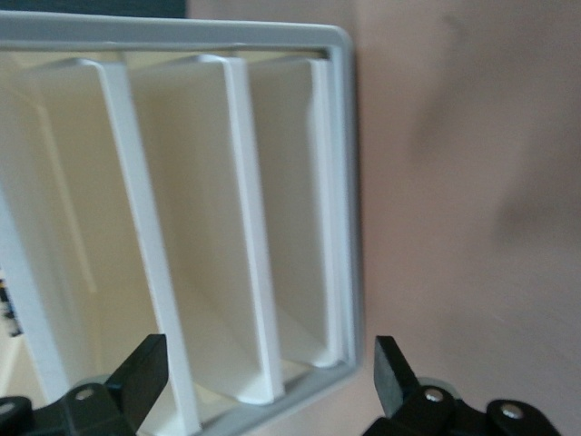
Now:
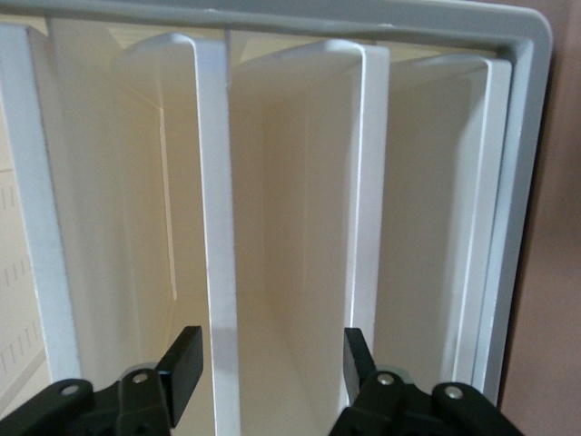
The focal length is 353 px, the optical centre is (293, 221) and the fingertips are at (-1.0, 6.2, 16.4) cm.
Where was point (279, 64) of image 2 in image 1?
[162, 71]
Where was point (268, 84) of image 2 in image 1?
[154, 82]
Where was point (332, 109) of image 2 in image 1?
[212, 101]
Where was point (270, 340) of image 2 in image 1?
[195, 303]
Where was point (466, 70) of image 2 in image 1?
[300, 67]
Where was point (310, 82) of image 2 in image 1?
[190, 79]
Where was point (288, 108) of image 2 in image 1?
[173, 101]
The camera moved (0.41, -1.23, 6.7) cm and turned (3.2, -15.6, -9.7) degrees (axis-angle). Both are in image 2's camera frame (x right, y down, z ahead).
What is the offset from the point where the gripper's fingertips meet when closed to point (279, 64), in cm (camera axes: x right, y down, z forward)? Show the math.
Match in image 1: (162, 71)
Lens distortion: small
Corrected for the turn = (162, 71) rotated by (-3.2, 15.6, 9.7) degrees = (288, 90)
Shift in y = 90 - 64 = 26 px
Pixels from centre = 90 - 221 = -131 px
Depth = (focal length × move down - pixels from centre × move ahead) / shift = (353 × (-1.23) - (-131) × 6.7) / 26 = (-434.19 - (-877.7)) / 26 = 443.51 / 26 = 17.1 cm
Right of the camera = (x - centre x) × depth / focal length = (279 - 293) × 17.1 / 353 = -0.7 cm
Down from the camera = (y - centre y) × depth / focal length = (64 - 221) × 17.1 / 353 = -7.6 cm
From the fingertips = (right, down, depth) - fingertips = (-0.7, -7.6, 17.1) - (-1.0, 6.2, 16.4) = (0.3, -13.8, 0.7) cm
Between the fingers? no
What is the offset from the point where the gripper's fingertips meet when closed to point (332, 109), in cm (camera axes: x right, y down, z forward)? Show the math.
Match in image 1: (212, 101)
Lens distortion: small, but there's too little parallax to triangulate reliably
Estimated depth ≈ 19.2 cm
Right of the camera = (x - centre x) × depth / focal length = (332 - 293) × 19.2 / 353 = 2.1 cm
Down from the camera = (y - centre y) × depth / focal length = (109 - 221) × 19.2 / 353 = -6.1 cm
From the fingertips = (right, down, depth) - fingertips = (2.1, -6.1, 19.2) - (-1.0, 6.2, 16.4) = (3.1, -12.3, 2.8) cm
Between the fingers? no
